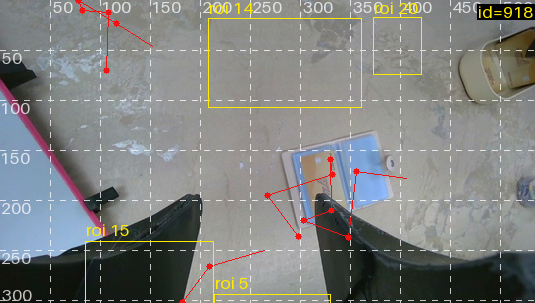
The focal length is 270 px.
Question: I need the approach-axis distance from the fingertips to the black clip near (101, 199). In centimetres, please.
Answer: Estimated 6.7 cm.

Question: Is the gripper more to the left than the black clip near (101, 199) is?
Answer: no

